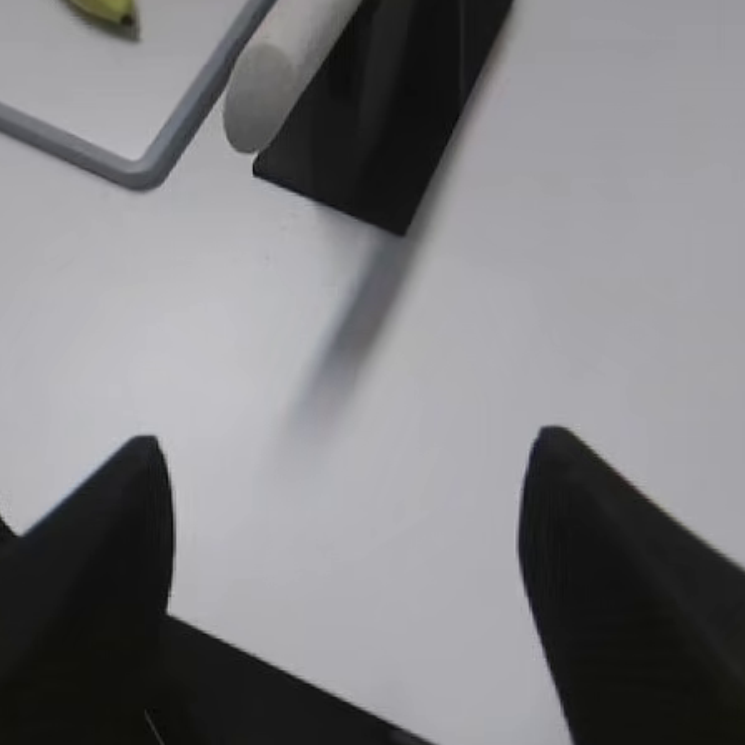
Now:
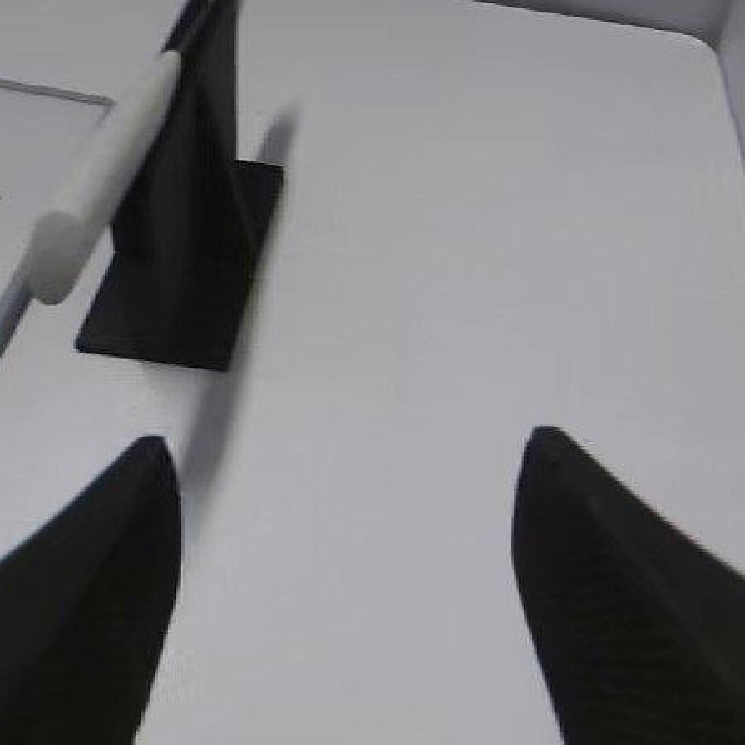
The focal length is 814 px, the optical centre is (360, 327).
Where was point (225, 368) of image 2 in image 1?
[403, 231]
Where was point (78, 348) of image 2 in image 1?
[257, 172]
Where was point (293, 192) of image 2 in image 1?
[522, 27]
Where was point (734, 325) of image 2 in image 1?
out of view
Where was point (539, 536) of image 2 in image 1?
on the gripper
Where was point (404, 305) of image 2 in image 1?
[620, 196]
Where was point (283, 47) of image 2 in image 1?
out of view
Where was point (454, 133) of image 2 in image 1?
out of view
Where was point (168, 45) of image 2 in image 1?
out of view
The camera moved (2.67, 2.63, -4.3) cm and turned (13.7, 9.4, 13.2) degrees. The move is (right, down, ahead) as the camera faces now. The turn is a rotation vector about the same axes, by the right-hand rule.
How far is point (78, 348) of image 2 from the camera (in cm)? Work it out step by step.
Same point in image 1: (257, 172)
Lens distortion: small
Without the rotation = (257, 172) rotated by (-13.7, -9.4, -13.2) degrees = (109, 409)
Disparity in y = 409 - 348 = 61 px
Pixels from centre = 409 - 327 = 82 px
Depth = (focal length * move down - pixels from centre * move ahead) / disparity = (814 * 2.63 - 82 * (-4.3)) / 61 = (2140.82 - (-352.6)) / 61 = 2493.42 / 61 = 40.9 cm
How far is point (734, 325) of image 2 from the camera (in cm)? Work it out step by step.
Same point in image 1: out of view, so can't triangulate
Depth ~ 46.7 cm
